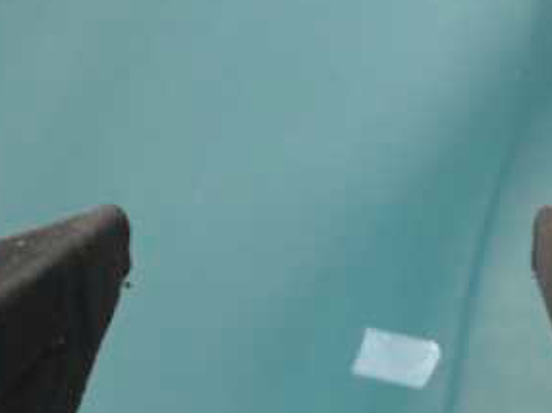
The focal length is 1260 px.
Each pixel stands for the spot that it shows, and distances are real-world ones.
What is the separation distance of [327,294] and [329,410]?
43 mm

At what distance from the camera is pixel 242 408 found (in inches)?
16.40

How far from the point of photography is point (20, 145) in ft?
1.498

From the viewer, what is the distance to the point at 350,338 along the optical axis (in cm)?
43.5

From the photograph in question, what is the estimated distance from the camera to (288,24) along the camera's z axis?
50.3 cm

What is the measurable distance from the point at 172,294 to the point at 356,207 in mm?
77

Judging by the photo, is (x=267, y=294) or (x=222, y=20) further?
(x=222, y=20)

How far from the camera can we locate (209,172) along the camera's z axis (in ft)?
1.517

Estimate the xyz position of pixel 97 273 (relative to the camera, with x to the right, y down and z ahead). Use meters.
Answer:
(-0.021, 0.008, 0.150)

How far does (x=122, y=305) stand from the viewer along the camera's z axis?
1.409 feet

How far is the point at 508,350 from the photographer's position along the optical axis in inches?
17.37

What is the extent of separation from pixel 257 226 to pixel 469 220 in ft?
0.264

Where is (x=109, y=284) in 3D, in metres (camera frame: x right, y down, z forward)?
(-0.021, 0.010, 0.157)

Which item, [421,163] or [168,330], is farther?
[421,163]

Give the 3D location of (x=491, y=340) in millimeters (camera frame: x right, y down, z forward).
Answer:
(76, 48, 442)

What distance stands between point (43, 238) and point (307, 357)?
0.294 m

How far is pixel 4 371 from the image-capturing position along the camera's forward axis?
12.2 centimetres

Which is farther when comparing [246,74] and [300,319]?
[246,74]

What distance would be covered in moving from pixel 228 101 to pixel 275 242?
0.063 metres

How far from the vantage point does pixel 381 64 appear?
0.500 metres

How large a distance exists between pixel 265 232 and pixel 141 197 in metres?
0.046
